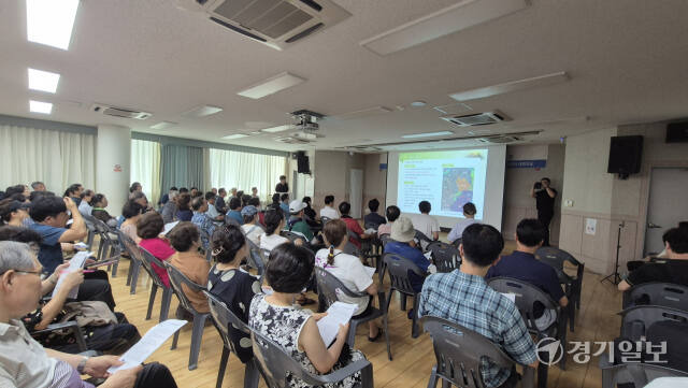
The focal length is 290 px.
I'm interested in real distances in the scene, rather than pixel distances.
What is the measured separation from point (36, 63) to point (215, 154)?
681cm

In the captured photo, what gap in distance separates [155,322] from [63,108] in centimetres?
506

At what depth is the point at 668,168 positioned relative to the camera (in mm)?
4691

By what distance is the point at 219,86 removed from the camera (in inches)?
143

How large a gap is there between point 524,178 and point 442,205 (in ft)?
7.71

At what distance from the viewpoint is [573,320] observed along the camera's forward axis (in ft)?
9.89

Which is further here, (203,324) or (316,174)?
(316,174)

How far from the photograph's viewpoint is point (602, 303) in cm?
384

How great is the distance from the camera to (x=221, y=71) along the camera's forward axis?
3119 millimetres

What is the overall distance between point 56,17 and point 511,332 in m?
3.68

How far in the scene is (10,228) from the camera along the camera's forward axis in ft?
6.10

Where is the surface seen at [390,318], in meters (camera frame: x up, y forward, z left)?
(-1.38, 3.16, -0.52)

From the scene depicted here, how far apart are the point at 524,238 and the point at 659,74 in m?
2.32

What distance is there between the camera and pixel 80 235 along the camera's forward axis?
2.52 meters

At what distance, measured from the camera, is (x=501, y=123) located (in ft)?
16.9

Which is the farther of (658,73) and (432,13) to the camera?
(658,73)

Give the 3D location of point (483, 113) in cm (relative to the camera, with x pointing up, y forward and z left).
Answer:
(127, 450, -219)

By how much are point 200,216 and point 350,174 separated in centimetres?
740

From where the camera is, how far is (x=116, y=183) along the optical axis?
7.11 m

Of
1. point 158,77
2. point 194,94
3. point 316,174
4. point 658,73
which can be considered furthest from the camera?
point 316,174

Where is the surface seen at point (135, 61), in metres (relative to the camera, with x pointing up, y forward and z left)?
(1.37, 2.96, 2.15)

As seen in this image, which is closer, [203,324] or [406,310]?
[203,324]

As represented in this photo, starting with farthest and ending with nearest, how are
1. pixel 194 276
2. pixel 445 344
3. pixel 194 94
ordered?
pixel 194 94, pixel 194 276, pixel 445 344
